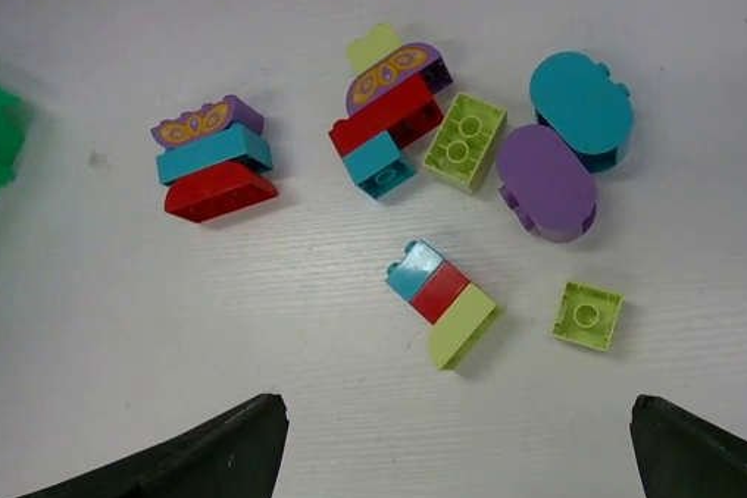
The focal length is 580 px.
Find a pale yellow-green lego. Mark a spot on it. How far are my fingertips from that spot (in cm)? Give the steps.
Where the fingertips would meet: at (455, 408), depth ≈ 14.9 cm
Pale yellow-green lego: at (468, 318), depth ≈ 30.9 cm
Ahead = object depth − fingertip depth = 30.9 − 14.9 = 16.0 cm
Right of the fingertips ≈ 0.7 cm
Down from the fingertips ≈ -2.5 cm
Straight-line distance = √(ahead² + right² + down²) = √(16.0² + 0.7² + (-2.5)²) = 16.2 cm
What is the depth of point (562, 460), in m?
0.32
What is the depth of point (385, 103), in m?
0.33
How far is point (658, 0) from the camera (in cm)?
32.9
